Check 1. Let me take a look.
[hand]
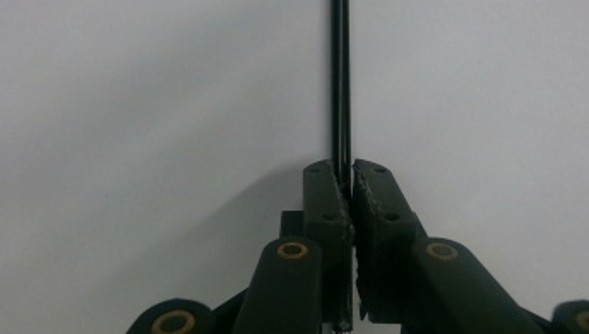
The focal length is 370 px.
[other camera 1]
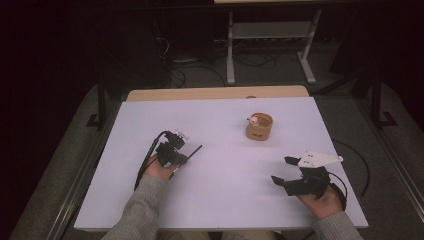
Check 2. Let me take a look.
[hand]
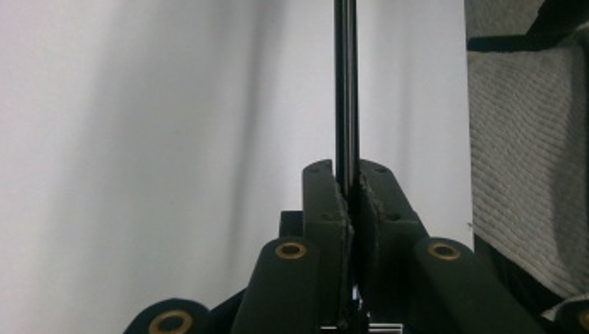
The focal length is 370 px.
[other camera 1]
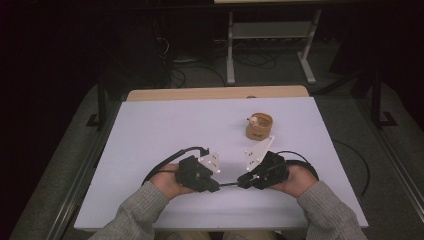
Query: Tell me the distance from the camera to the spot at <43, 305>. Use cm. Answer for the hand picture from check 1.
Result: 10.8 centimeters
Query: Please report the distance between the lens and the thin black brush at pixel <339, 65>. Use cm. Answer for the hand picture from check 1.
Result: 11.7 centimeters
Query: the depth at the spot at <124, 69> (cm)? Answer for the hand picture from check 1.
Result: 11.9 centimeters
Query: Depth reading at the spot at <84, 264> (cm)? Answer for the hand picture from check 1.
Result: 10.9 centimeters
